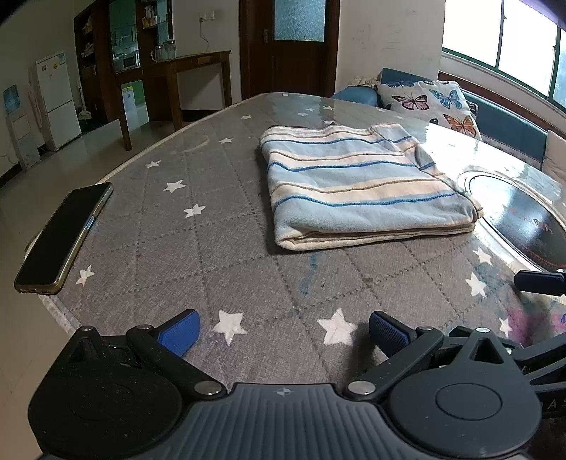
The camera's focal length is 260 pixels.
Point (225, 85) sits 204.7 centimeters from the camera.
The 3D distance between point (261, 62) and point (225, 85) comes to 39.9 centimeters.
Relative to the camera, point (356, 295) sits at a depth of 17.3 centimeters.
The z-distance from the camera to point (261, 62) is 196.8 centimeters.
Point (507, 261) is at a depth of 19.6 centimeters.
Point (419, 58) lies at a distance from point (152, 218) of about 207.4 centimeters.
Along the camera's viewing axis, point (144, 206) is 24.4 centimeters out.
